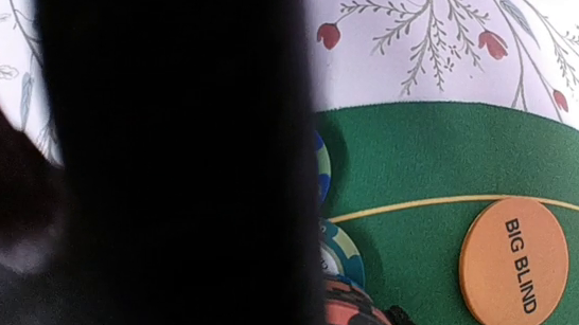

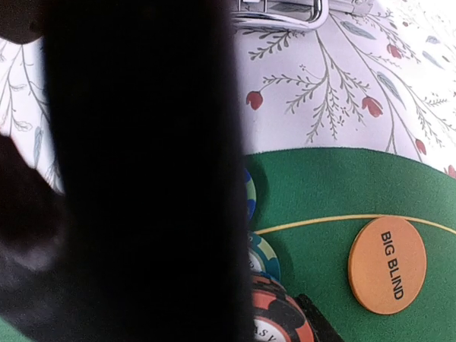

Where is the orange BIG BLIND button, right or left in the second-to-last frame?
right
